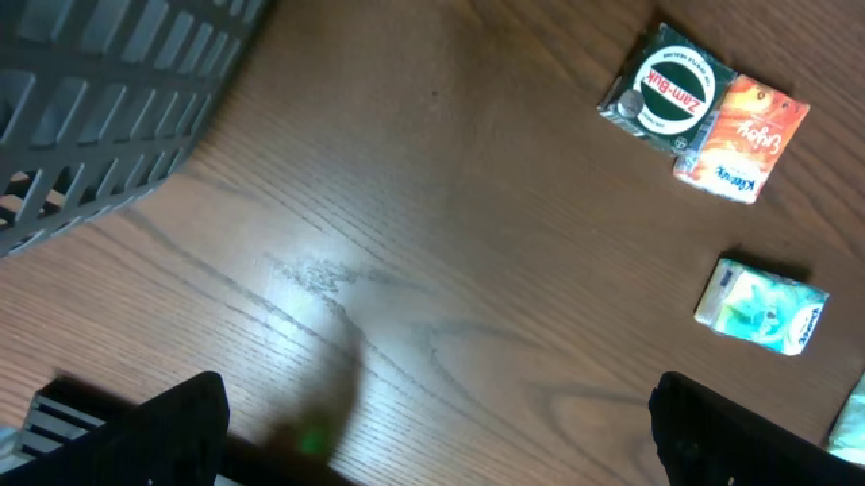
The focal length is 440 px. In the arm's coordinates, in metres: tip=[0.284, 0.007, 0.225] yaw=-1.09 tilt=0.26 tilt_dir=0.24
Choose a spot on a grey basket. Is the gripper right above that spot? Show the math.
Grey basket: at (118, 65)
Where the gripper would land: (415, 224)
Gap right in the image ~ -0.115 m
Gap up in the image ~ 0.085 m
Image right, in the arm's axes = (cos(yaw), sin(yaw)) = (cos(-1.09), sin(-1.09)) = (0.462, -0.887)
Image up, in the arm's axes = (-sin(yaw), cos(yaw)) = (0.887, 0.462)
Move = gap right * image right + gap up * image up = -0.115 * (0.462, -0.887) + 0.085 * (0.887, 0.462) = (0.022, 0.141) m
Goal = tip + move = (0.284, 0.007) + (0.022, 0.141) = (0.306, 0.148) m
Length of the move = sqrt(0.022**2 + 0.141**2) = 0.143 m
Lined up (within 0.02 m)? 0.143 >= 0.02, so no
